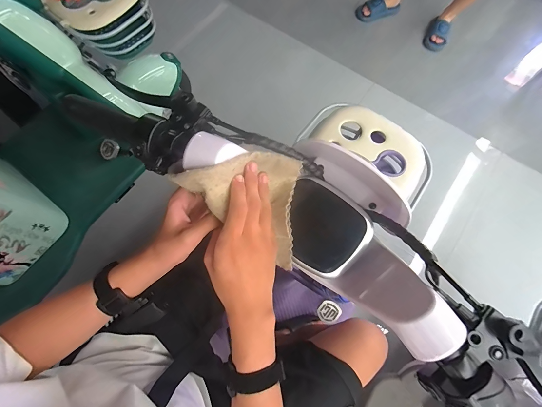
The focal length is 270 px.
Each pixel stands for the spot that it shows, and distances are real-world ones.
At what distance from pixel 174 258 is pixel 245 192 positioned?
0.439 feet

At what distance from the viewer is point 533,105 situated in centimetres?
193.7

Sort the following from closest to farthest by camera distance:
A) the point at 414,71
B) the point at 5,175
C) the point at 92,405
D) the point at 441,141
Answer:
the point at 92,405
the point at 5,175
the point at 441,141
the point at 414,71

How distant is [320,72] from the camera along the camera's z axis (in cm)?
232.0

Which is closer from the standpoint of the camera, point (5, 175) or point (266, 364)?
point (266, 364)

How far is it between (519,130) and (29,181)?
9.778 feet

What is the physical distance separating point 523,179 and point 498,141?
68.7cm

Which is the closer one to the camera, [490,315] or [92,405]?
[490,315]

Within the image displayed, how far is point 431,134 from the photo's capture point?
6.048ft

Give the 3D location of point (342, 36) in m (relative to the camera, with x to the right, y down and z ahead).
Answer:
(0.559, -1.306, 2.127)

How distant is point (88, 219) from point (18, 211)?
27.0 centimetres

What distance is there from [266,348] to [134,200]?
1.10 m

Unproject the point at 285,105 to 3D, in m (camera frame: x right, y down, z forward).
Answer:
(0.139, -0.920, 2.546)

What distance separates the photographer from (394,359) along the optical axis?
41.39 inches

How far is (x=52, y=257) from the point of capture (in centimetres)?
108.4

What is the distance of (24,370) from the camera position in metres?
0.32

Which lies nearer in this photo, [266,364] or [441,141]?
[266,364]

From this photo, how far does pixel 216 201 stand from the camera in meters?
0.30

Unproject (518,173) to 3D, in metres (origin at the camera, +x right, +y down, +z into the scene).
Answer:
(1.473, -0.178, 1.616)

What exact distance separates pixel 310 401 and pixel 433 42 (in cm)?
219.5

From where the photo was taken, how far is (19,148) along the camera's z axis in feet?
3.93

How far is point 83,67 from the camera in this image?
0.94 m

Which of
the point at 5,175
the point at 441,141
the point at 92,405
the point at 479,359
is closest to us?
the point at 479,359
